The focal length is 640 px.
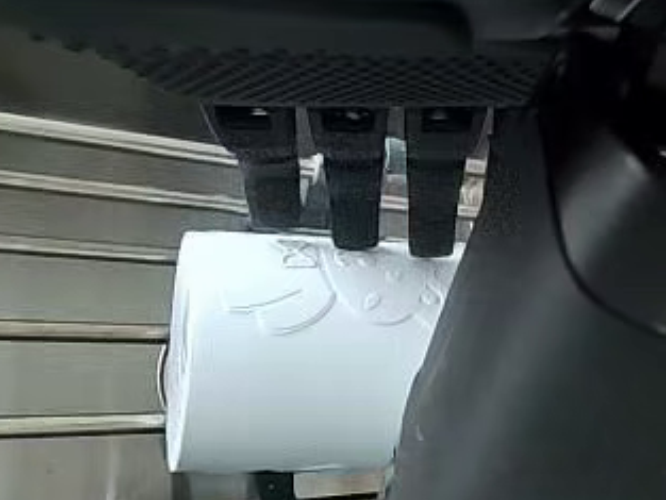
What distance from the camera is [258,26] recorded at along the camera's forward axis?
6.4cm

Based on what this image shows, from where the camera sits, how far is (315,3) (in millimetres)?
60

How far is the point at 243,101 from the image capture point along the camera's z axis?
0.086 m

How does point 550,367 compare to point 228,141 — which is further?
point 228,141

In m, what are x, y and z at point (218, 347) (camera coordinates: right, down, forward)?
(-0.028, 0.024, 0.168)

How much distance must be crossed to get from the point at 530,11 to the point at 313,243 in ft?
0.406

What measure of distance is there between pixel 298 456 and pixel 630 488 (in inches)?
4.50

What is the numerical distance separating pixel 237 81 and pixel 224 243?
0.102m

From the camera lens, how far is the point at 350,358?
0.555 ft

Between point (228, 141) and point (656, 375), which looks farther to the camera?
point (228, 141)

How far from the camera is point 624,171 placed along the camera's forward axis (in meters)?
0.061

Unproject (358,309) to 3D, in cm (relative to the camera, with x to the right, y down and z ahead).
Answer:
(0.7, 1.6, 17.2)

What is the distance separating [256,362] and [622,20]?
13.0 cm

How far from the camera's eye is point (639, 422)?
72 millimetres

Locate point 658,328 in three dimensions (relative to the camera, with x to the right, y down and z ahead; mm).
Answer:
(35, 9, 66)

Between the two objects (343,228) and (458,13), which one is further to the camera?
(343,228)

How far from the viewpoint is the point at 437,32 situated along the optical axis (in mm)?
64

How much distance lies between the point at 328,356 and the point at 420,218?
4.3 cm

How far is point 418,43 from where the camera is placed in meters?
0.066

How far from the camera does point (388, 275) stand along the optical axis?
0.177m

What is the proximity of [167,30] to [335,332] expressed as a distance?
4.52 inches
